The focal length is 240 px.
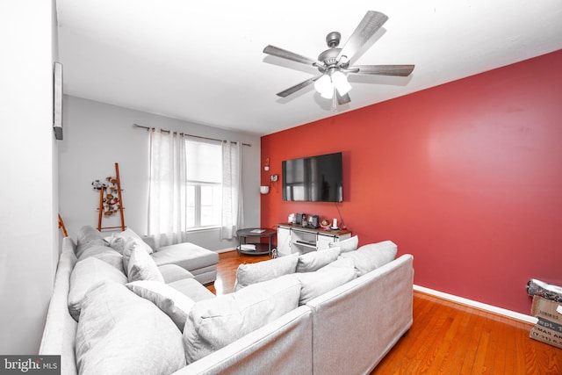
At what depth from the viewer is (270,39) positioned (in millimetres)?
2084

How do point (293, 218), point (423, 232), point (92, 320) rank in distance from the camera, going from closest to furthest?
point (92, 320), point (423, 232), point (293, 218)

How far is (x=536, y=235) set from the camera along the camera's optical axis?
2301 mm

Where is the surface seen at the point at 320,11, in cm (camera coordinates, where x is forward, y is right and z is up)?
(175, 29, 129)

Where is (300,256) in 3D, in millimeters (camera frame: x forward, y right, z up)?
(1711, 142, -497)

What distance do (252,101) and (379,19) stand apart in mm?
2375

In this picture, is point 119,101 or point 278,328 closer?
point 278,328

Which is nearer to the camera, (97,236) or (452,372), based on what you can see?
(452,372)

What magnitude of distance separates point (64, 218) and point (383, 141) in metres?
4.59

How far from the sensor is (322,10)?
1745 millimetres

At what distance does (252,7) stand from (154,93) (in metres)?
2.15

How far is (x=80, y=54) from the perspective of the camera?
7.68 feet

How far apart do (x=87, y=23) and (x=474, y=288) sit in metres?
4.48

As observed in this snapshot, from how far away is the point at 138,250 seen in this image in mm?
1785

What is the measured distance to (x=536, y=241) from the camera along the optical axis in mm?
2303

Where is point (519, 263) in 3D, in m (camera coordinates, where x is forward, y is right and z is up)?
(2.39, 2.38, -0.76)

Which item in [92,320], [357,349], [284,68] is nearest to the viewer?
[92,320]

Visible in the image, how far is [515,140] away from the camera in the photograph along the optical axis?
2416 millimetres

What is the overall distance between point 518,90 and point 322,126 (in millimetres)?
2492

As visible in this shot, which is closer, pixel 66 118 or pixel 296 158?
pixel 66 118

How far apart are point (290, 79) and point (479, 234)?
2732mm

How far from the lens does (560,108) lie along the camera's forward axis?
2.19m

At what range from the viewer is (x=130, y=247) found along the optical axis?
1.88 metres
